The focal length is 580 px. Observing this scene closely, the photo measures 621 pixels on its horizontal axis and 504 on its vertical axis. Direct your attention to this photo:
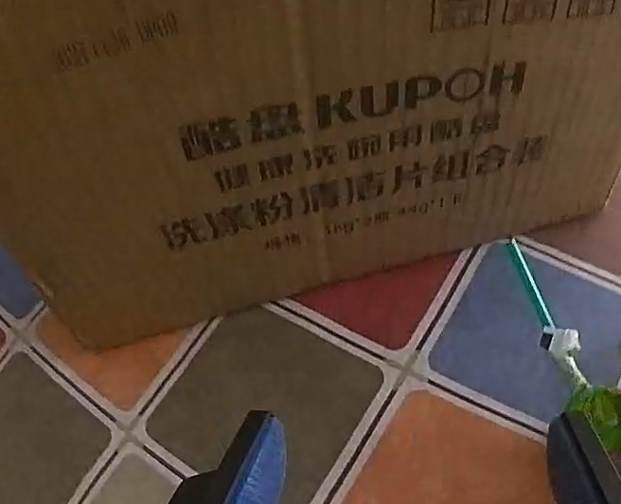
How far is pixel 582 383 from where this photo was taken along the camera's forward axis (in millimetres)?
165

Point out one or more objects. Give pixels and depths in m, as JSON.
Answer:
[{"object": "lollipop", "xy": [597, 401], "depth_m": 0.159}, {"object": "open cardboard box", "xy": [307, 86], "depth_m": 0.150}]

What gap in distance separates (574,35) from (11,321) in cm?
25.0

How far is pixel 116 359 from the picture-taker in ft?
0.723

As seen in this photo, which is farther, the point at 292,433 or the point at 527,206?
the point at 527,206

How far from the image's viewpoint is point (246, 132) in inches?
6.20

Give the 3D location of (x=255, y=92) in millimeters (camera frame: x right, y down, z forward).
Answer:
(-15, -41, 148)

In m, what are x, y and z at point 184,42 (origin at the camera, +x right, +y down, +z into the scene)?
(-0.032, -0.050, 0.131)

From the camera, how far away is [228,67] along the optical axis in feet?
0.460

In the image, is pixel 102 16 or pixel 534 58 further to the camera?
pixel 534 58

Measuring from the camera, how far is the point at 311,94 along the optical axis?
152mm

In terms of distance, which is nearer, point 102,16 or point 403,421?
point 102,16

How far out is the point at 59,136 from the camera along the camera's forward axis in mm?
142

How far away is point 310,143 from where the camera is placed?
16.6cm

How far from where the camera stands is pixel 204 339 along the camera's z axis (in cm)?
22.2

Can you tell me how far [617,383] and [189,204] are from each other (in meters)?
0.159

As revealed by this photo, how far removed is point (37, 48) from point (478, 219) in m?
0.164

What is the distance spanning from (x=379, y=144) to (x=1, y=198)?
0.113 meters
